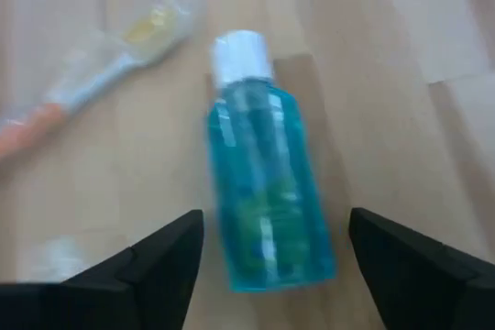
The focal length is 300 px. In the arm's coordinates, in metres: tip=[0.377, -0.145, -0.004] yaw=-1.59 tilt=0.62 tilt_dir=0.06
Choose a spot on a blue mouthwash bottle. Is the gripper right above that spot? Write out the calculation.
Blue mouthwash bottle: pixel (268, 183)
Going straight down, the gripper lands at: (280, 219)
Offset right in the image: about -0.004 m
Offset up in the image: about 0.009 m
Image right, in the arm's axes = (cos(yaw), sin(yaw)) = (cos(-1.59), sin(-1.59)) = (-0.019, -1.000)
Image up, in the arm's axes = (-sin(yaw), cos(yaw)) = (1.000, -0.019)
Move = offset right * image right + offset up * image up = -0.004 * (-0.019, -1.000) + 0.009 * (1.000, -0.019) = (0.009, 0.004) m
New position = tip + move = (0.377, -0.145) + (0.009, 0.004) = (0.386, -0.141) m
Distance to move = sqrt(0.009^2 + 0.004^2) = 0.010 m
Lined up (within 0.02 m)? 0.010 < 0.02, so yes
